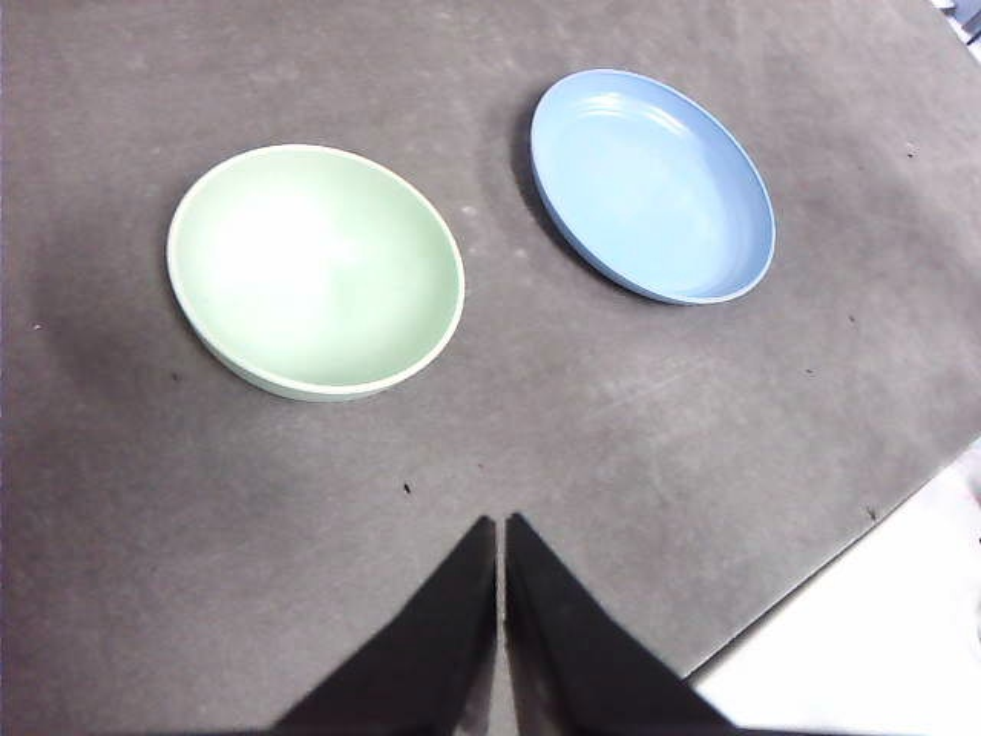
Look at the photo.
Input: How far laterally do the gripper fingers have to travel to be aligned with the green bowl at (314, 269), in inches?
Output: Left by 4.1 inches
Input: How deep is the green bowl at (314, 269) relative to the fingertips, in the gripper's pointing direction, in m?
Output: Around 0.274 metres
